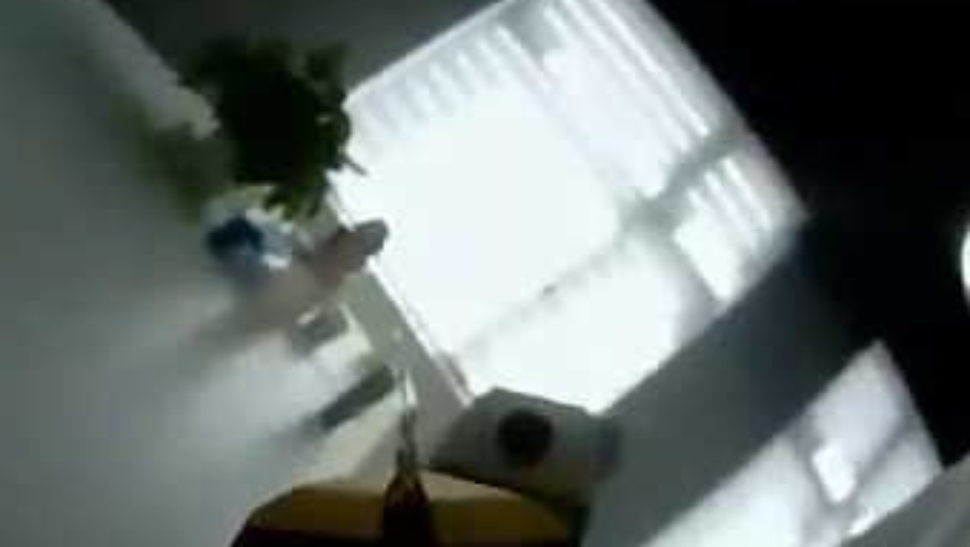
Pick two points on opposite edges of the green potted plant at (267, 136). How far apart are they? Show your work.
Actual size ≈ 32.3 cm
Opposite edges: (267, 41), (267, 207)
Apparent size = 207 - 41 = 166 px
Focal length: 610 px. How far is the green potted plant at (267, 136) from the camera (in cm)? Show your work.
Depth = focal length × actual size / apparent size = 610 × 32.3 / 166 = 118.7 cm
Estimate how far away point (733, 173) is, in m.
2.415
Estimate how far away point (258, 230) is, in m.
1.118
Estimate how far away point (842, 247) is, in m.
2.255
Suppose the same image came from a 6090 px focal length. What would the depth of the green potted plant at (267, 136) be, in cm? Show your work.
Depth = focal length × actual size / apparent size = 6090 × 32.3 / 166 = 1185.0 cm
